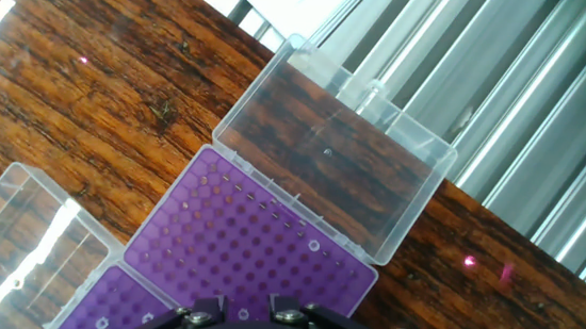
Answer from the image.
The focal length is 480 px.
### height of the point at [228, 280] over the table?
1.7 inches

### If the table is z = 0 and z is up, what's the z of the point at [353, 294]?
1.8 inches

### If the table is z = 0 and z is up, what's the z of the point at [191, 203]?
1.7 inches

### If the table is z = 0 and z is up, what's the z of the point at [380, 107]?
0.0 inches

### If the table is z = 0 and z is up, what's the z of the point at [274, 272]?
1.8 inches

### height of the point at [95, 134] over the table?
0.0 inches

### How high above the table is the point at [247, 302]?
1.8 inches

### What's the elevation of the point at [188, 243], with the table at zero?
1.7 inches

